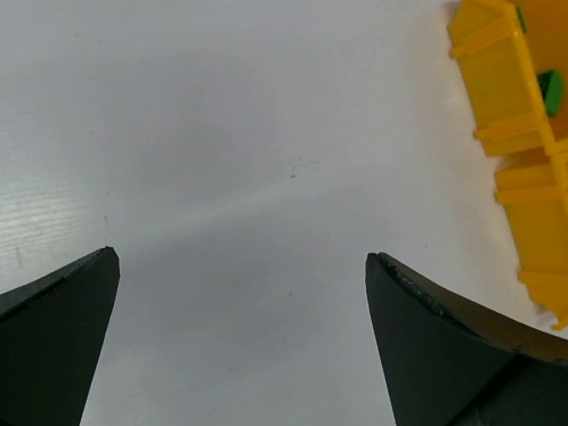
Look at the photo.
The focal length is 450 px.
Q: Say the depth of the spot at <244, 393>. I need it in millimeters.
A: ~364 millimeters
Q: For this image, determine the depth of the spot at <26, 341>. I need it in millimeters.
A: ~90 millimeters
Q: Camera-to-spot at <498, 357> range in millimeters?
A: ~71 millimeters
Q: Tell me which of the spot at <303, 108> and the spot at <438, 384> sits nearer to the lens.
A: the spot at <438, 384>
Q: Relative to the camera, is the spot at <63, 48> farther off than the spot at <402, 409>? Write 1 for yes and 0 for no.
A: 1
